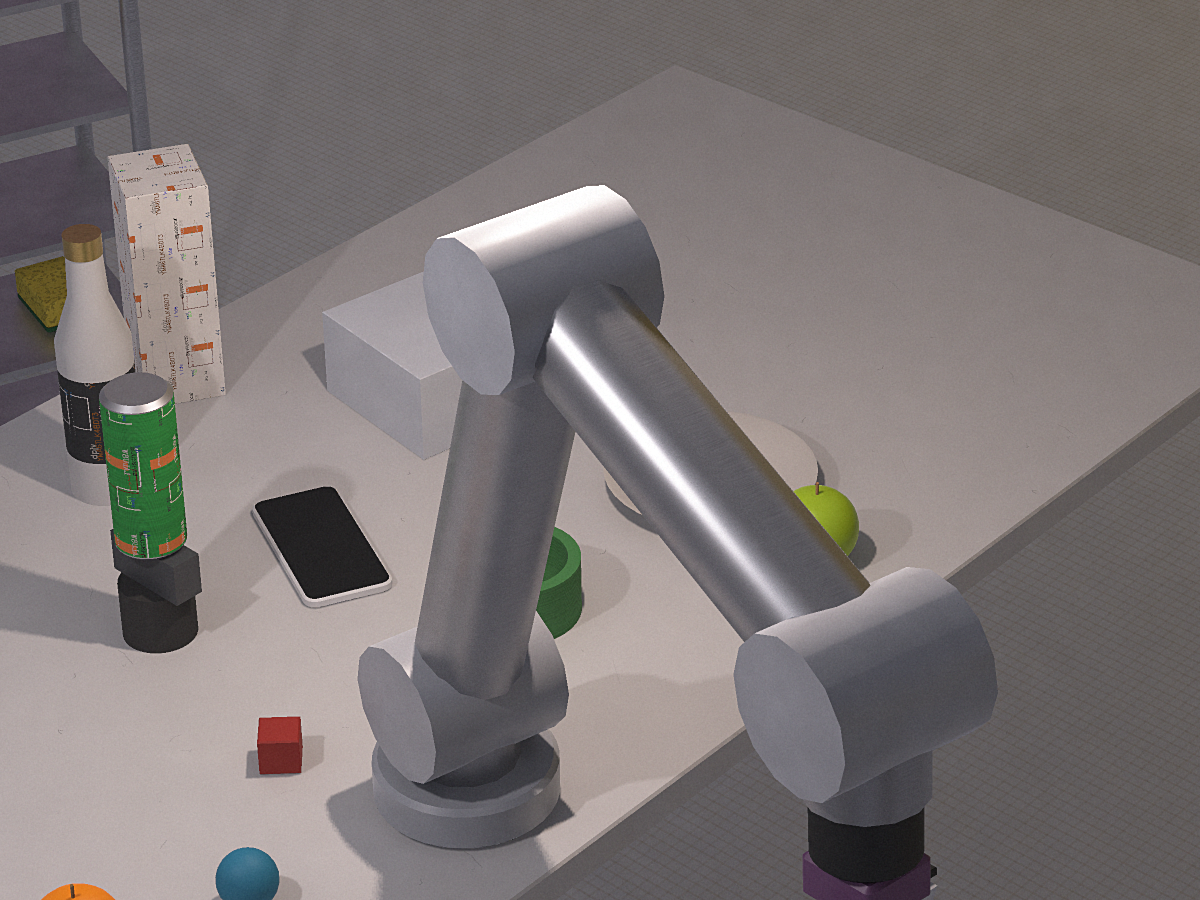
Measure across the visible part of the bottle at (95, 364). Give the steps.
Real span ≈ 5.9 cm
Edge pixels: (57, 369), (133, 360)
Span in pixels = √((133 − 57)² + (369 − 360)²) = 77 px
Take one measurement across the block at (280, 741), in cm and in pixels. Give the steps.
Real span ≈ 3.9 cm
Edge pixels: (280, 717), (280, 773)
Span in pixels = 773 − 717 = 56 px
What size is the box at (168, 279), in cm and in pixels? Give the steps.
Real span ≈ 21.2 cm
Edge pixels: (155, 149), (181, 402)
Span in pixels = √((181 − 155)² + (402 − 149)²) = 254 px
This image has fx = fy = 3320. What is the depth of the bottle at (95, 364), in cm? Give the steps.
Depth = focal length × real span / span in pixels = 3320 × 5.9 / 77 = 254.4 cm
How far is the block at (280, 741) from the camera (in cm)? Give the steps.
Depth = focal length × real span / span in pixels = 3320 × 3.9 / 56 = 231.2 cm
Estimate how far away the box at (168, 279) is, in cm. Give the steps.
Depth = focal length × real span / span in pixels = 3320 × 21.2 / 254 = 277.1 cm
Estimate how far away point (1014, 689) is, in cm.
354.5
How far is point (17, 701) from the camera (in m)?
2.422
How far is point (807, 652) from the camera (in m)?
1.793
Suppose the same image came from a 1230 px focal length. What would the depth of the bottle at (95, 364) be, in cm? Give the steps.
Depth = focal length × real span / span in pixels = 1230 × 5.9 / 77 = 94.2 cm
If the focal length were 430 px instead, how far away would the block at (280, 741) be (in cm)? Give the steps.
Depth = focal length × real span / span in pixels = 430 × 3.9 / 56 = 29.9 cm
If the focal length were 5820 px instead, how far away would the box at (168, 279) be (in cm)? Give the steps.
Depth = focal length × real span / span in pixels = 5820 × 21.2 / 254 = 485.8 cm
